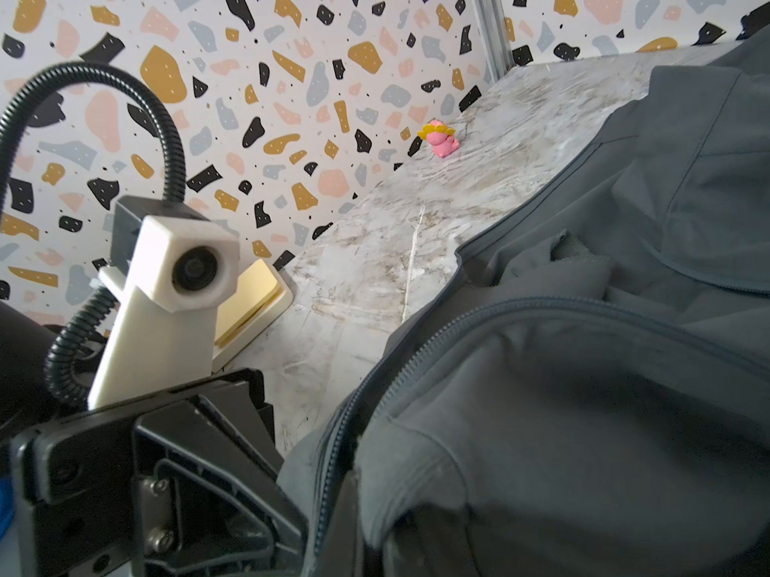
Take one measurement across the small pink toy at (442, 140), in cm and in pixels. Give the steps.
Physical size ~ 5.8 cm
Edge pixels: (428, 124), (453, 151)
Size in the image = sqrt((453 - 428)**2 + (151 - 124)**2) = 37 px
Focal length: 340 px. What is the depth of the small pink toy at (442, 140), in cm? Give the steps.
Depth = focal length * physical size / size in the image = 340 * 5.8 / 37 = 53.3 cm
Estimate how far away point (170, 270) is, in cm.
12.6
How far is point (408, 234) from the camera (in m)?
0.459
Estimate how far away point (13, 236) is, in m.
0.487
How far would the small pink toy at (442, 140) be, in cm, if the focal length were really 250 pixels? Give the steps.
Depth = focal length * physical size / size in the image = 250 * 5.8 / 37 = 39.2 cm
